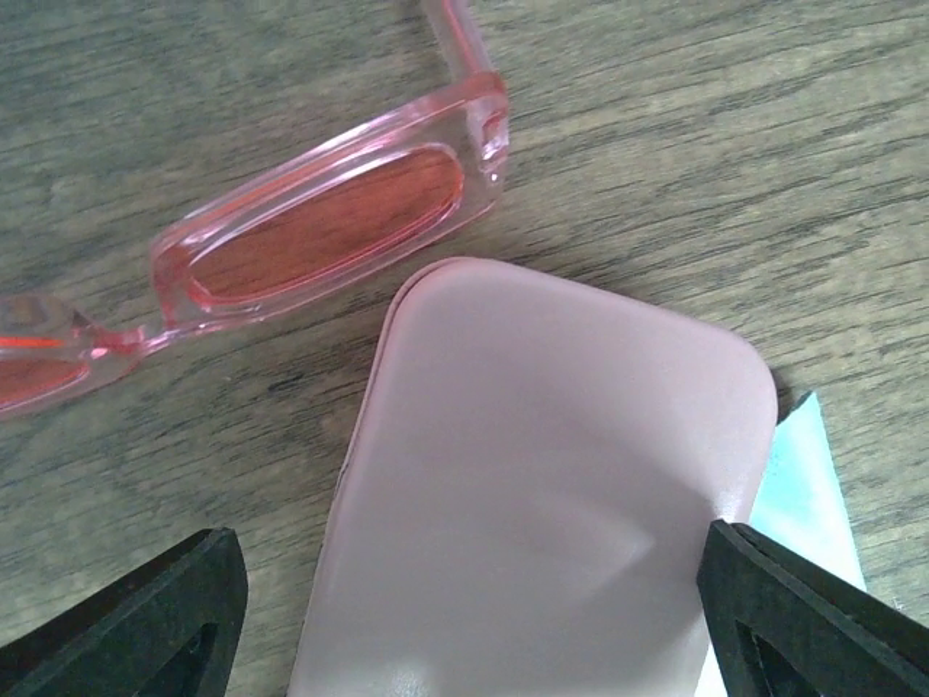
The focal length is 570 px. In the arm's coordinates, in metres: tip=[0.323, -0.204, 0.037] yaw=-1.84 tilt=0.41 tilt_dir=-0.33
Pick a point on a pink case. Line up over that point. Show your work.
Pink case: pixel (559, 431)
Spot straight below the gripper: (473, 560)
Error right in the picture ≈ 0.015 m
Error up in the picture ≈ 0.022 m
Picture right, in the arm's axes = (cos(yaw), sin(yaw)) = (cos(-1.84), sin(-1.84)) = (-0.266, -0.964)
Picture up, in the arm's axes = (-sin(yaw), cos(yaw)) = (0.964, -0.266)
Move = error right · picture right + error up · picture up = 0.015 · (-0.266, -0.964) + 0.022 · (0.964, -0.266) = (0.017, -0.020) m
Target = tip + move = (0.323, -0.204) + (0.017, -0.020) = (0.340, -0.224) m
Distance to move = √(0.017² + (-0.020)²) = 0.026 m
Lined up before the move (within 0.02 m)? 0.026 ≥ 0.02, so no
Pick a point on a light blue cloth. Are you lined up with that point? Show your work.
Light blue cloth: pixel (799, 508)
Spot straight below the gripper: (473, 560)
Error right in the picture ≈ 0.071 m
Error up in the picture ≈ 0.000 m
Picture right, in the arm's axes = (cos(yaw), sin(yaw)) = (cos(-1.84), sin(-1.84)) = (-0.266, -0.964)
Picture up, in the arm's axes = (-sin(yaw), cos(yaw)) = (0.964, -0.266)
Move = error right · picture right + error up · picture up = 0.071 · (-0.266, -0.964) + 0.000 · (0.964, -0.266) = (-0.019, -0.068) m
Target = tip + move = (0.323, -0.204) + (-0.019, -0.068) = (0.304, -0.272) m
Distance to move = √((-0.019)² + (-0.068)²) = 0.071 m
Lined up (within 0.02 m)? 0.071 ≥ 0.02, so no
